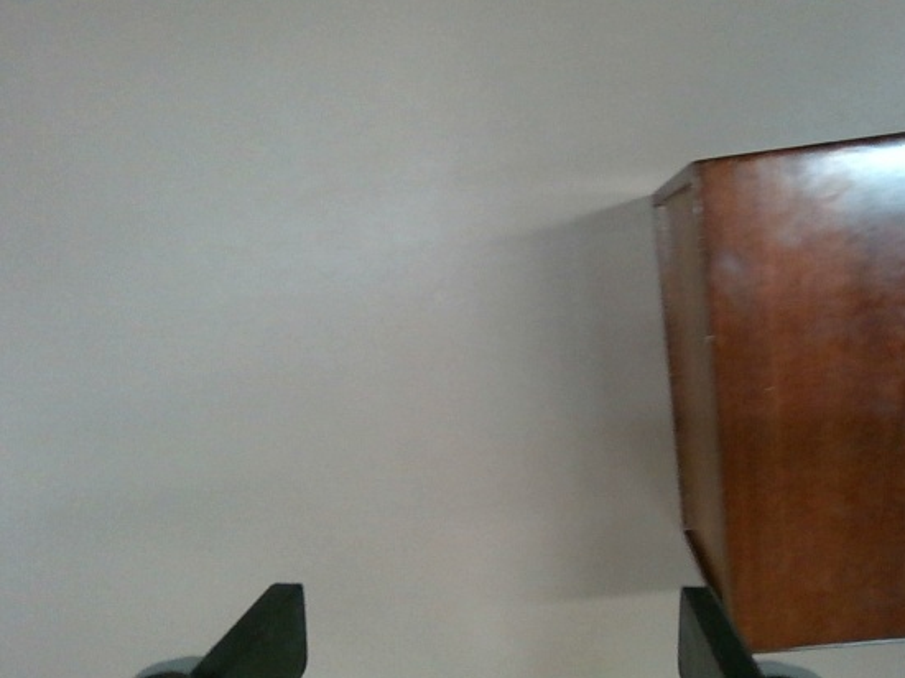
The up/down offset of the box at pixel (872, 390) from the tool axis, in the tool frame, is 32 millimetres up.
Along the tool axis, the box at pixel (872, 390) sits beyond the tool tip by 257 millimetres.
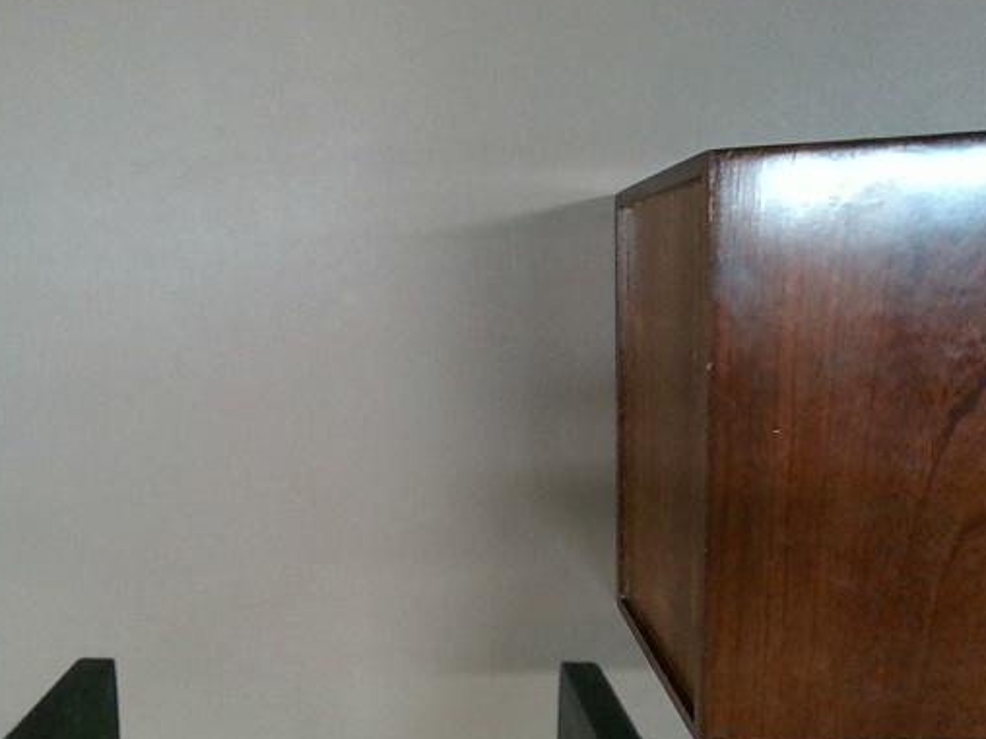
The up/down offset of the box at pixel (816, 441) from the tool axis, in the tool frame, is 28 millimetres up.
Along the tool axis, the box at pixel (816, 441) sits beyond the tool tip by 250 millimetres.
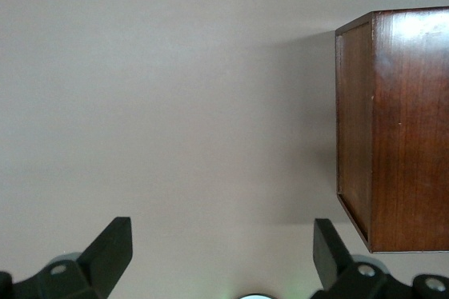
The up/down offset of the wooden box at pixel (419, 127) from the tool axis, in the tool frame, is 26 millimetres up.
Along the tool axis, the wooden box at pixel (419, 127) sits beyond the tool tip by 260 millimetres.
